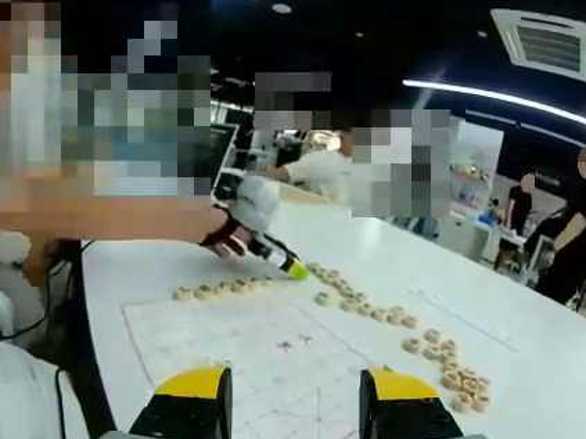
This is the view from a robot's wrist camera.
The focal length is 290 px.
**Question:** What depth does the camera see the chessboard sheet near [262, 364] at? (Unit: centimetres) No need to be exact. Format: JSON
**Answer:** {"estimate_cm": 29}

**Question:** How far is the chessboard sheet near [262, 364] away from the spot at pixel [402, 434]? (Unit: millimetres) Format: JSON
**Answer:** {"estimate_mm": 261}

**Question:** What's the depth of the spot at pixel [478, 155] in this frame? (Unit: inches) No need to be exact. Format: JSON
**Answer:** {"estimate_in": 145}

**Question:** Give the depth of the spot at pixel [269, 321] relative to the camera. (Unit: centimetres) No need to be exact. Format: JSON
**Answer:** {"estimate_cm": 38}

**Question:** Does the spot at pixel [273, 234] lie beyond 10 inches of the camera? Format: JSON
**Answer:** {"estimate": true}

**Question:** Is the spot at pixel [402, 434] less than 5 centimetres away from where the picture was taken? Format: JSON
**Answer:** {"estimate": false}

